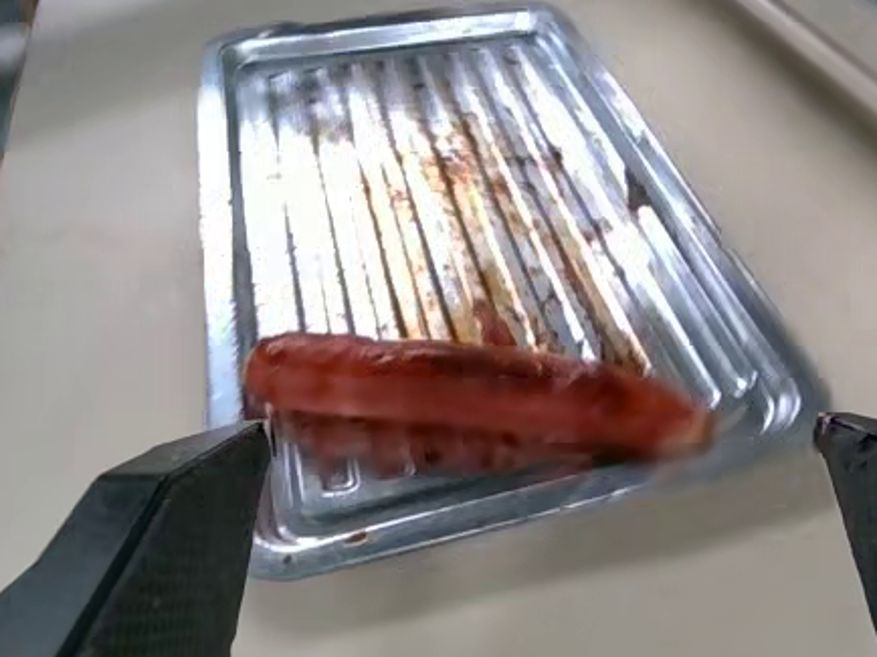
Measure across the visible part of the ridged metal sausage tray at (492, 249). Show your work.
Actual size ~ 15.3 cm
Edge pixels: (207, 319), (696, 200)
Size in pixels = sqrt((696 - 207)**2 + (319 - 200)**2) = 503 px
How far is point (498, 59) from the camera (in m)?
0.316
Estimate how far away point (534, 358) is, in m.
0.179
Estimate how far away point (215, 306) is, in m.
0.220
